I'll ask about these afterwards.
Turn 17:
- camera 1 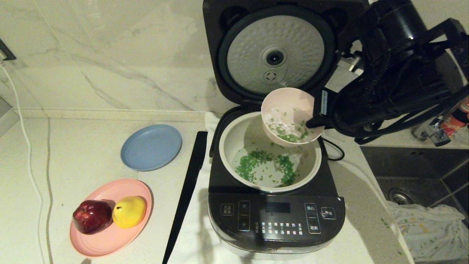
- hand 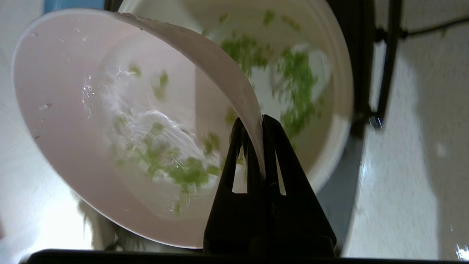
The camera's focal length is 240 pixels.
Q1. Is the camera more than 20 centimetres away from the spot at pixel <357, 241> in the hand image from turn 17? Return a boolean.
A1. True

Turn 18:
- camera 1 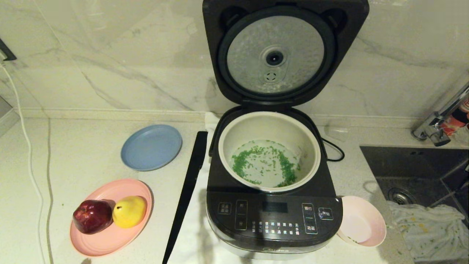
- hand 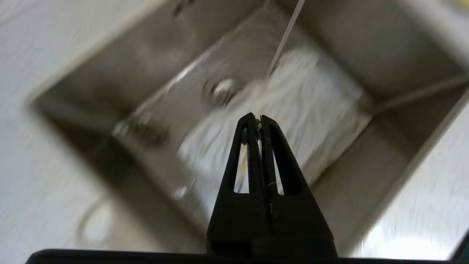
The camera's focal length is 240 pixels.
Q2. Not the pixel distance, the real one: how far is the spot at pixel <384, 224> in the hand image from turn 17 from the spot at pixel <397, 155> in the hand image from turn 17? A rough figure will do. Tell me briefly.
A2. Approximately 11 centimetres.

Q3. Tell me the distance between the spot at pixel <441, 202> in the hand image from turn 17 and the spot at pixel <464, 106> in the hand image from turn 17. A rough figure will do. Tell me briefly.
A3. Estimated: 13 centimetres.

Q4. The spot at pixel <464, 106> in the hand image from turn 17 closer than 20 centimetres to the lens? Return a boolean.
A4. False

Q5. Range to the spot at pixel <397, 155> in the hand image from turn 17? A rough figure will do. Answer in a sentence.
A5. That's 31 centimetres.

